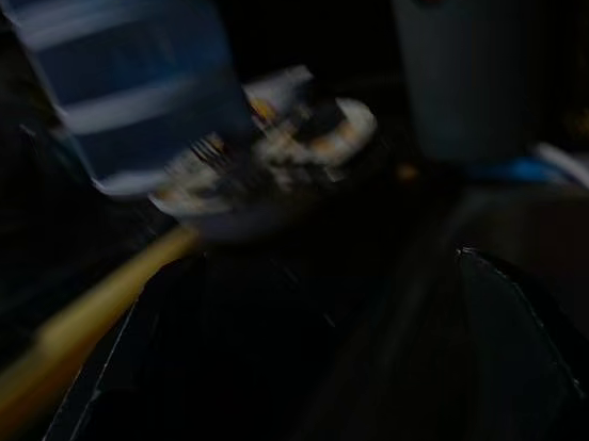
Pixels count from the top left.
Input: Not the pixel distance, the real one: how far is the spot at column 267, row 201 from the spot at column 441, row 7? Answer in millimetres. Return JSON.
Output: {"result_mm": 185}
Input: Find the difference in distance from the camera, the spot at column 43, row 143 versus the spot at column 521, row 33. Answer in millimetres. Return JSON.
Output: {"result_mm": 239}
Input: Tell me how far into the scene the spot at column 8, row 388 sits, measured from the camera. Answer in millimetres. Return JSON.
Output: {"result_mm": 267}
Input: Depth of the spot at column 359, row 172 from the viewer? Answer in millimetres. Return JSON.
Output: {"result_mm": 324}
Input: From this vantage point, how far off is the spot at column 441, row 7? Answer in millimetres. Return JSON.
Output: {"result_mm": 298}
